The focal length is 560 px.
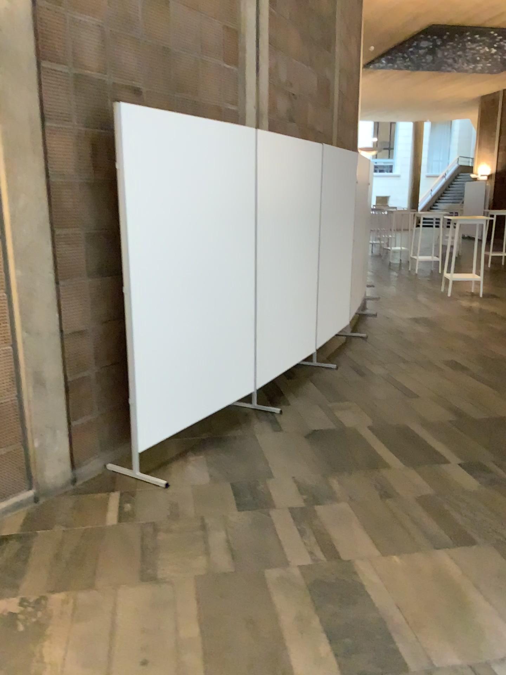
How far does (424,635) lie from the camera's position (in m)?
1.97

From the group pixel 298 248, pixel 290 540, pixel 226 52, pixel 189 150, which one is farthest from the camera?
pixel 298 248

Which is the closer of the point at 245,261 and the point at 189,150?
the point at 189,150

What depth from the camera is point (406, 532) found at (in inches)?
102

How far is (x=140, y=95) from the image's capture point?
309 centimetres

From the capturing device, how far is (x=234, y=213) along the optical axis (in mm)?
3605

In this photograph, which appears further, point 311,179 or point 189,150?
point 311,179

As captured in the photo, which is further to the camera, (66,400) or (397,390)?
(397,390)

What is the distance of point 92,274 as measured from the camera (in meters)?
3.00

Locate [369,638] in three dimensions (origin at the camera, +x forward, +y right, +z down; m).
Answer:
(1.96, 0.40, 1.05)

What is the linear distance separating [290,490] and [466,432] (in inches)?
55.9

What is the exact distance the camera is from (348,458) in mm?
3322

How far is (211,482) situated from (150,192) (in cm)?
157

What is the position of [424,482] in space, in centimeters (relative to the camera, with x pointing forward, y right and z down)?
(304, 92, 79)

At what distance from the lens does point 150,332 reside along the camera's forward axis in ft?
10.0

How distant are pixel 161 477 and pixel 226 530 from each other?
2.12 feet

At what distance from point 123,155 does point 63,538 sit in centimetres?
182

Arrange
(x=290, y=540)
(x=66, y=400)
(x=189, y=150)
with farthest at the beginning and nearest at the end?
(x=189, y=150)
(x=66, y=400)
(x=290, y=540)

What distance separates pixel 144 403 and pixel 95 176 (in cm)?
124

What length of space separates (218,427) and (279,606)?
1755 millimetres

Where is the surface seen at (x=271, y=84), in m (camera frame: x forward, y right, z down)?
(4.36, 0.13, -1.95)

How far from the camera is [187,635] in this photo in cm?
197

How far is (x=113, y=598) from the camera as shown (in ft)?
7.09
